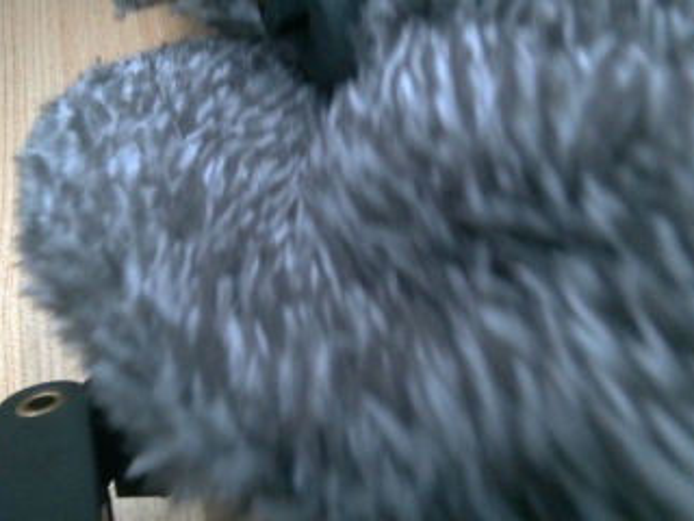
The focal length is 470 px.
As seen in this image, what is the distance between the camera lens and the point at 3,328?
0.107 meters

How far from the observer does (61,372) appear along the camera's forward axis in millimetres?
102

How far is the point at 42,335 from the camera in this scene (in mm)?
106

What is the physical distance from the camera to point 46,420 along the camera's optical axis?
0.192ft

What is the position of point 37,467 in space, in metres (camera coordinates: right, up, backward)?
(-0.034, -0.023, -0.051)

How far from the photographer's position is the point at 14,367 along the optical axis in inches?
4.04

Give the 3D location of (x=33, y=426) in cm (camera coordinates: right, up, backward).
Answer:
(-3.9, -2.1, -5.7)

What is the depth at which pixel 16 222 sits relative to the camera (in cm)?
12.1

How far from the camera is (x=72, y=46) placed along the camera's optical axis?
15.4 centimetres

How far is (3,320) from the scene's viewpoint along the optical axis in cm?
10.8

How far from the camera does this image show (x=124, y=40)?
0.513 ft

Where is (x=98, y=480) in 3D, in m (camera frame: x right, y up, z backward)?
(-0.027, -0.024, -0.051)
